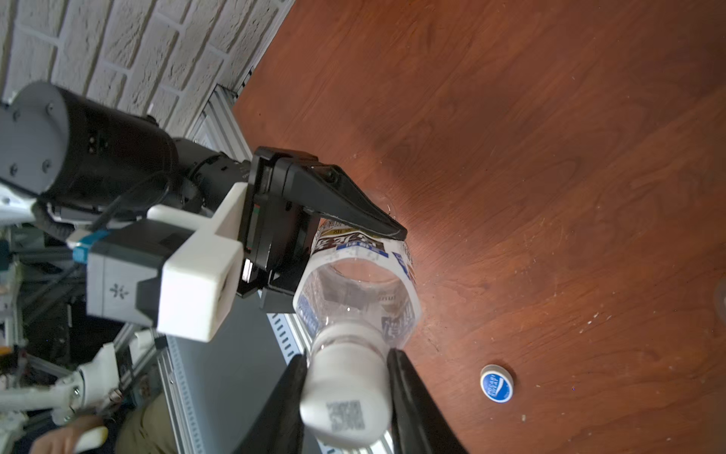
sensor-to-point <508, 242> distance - 11 inches
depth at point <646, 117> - 9 inches
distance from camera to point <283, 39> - 18 inches
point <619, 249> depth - 9 inches
